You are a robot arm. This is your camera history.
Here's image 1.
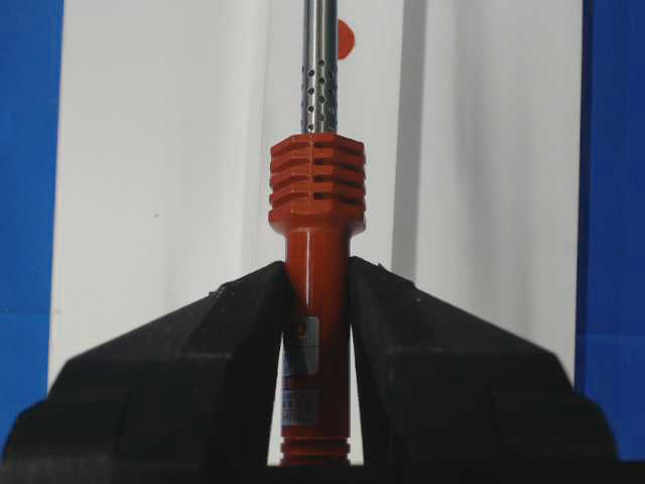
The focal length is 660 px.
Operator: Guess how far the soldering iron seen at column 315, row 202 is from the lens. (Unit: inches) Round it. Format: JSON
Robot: {"value_in": 6}
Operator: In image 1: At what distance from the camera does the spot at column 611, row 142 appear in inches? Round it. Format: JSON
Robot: {"value_in": 12}
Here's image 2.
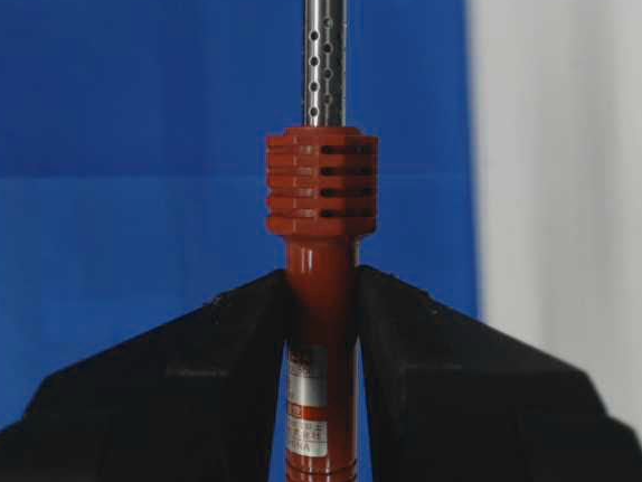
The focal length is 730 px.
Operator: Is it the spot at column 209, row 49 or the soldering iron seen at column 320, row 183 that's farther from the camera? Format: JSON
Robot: {"value": "spot at column 209, row 49"}
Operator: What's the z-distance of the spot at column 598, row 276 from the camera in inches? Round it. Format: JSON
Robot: {"value_in": 12}
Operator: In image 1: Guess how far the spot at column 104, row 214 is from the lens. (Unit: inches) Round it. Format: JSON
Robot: {"value_in": 11}
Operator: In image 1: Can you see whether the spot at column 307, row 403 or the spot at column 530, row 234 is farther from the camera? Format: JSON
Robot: {"value": "spot at column 530, row 234"}
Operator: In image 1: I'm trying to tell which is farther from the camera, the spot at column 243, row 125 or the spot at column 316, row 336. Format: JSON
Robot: {"value": "spot at column 243, row 125"}
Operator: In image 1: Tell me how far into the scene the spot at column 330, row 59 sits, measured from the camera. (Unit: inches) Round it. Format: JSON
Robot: {"value_in": 6}
